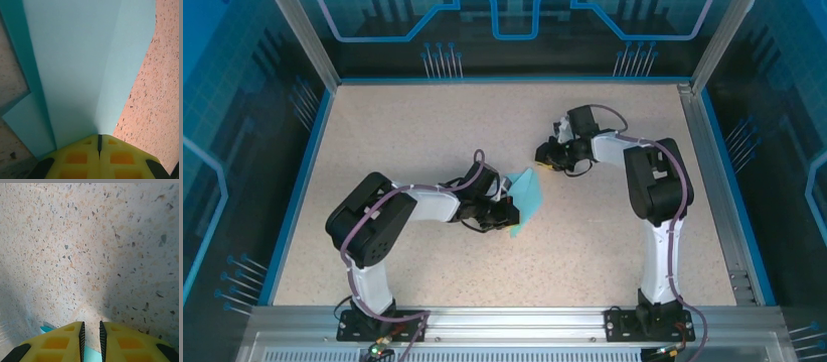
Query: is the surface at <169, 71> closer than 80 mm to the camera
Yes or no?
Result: no
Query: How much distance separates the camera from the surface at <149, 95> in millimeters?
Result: 128 mm
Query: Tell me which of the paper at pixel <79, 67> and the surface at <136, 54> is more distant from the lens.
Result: the surface at <136, 54>
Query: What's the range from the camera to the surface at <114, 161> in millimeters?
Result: 69 mm
